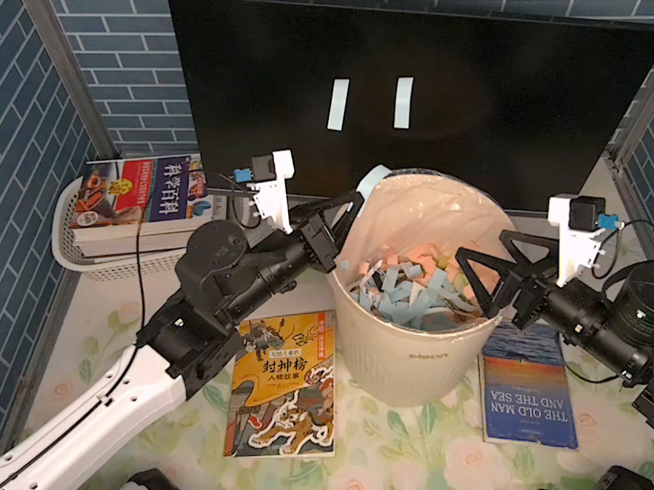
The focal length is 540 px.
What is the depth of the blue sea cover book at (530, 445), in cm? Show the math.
Opposite edges: (483, 440), (578, 450)
True size ≈ 15.1 cm
Size in the image = √((578 - 483)² + (450 - 440)²) = 96 px
Distance = focal length · true size / size in the image = 540 · 15.1 / 96 = 84.9 cm
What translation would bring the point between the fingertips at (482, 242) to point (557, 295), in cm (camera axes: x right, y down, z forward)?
5.7, 4.9, -7.9
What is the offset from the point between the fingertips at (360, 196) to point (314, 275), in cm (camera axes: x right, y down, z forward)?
-5.3, 9.0, -3.5
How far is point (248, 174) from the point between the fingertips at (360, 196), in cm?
14.2
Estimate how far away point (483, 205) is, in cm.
76.9
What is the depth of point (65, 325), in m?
0.962
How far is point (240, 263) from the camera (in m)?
0.496
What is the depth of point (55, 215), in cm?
100.8
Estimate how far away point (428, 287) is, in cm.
85.6
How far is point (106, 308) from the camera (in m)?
0.983
